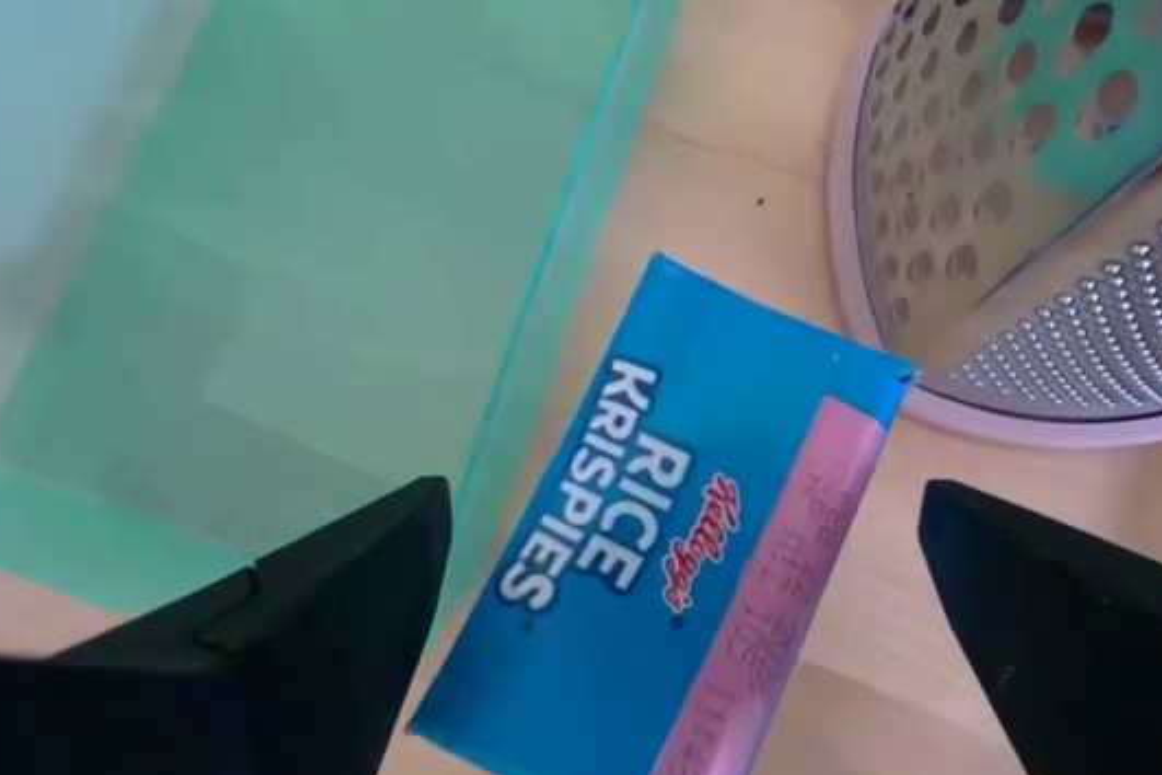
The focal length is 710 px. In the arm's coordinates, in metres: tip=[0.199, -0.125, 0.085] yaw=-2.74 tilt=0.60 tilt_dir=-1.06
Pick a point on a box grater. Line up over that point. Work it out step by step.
Box grater: at (1079, 167)
Going straight down, the gripper lands at: (696, 510)
Offset right in the image ≈ 0.071 m
Offset up in the image ≈ 0.061 m
Image right, in the arm's axes = (cos(yaw), sin(yaw)) = (cos(-2.74), sin(-2.74)) = (-0.920, -0.391)
Image up, in the arm's axes = (-sin(yaw), cos(yaw)) = (0.391, -0.920)
Move = offset right × image right + offset up × image up = 0.071 × (-0.920, -0.391) + 0.061 × (0.391, -0.920) = (-0.041, -0.084) m
New position = tip + move = (0.199, -0.125) + (-0.041, -0.084) = (0.158, -0.209) m
Distance to move = √((-0.041)² + (-0.084)²) = 0.093 m
Lined up already (within 0.02 m)? 0.093 ≥ 0.02, so no
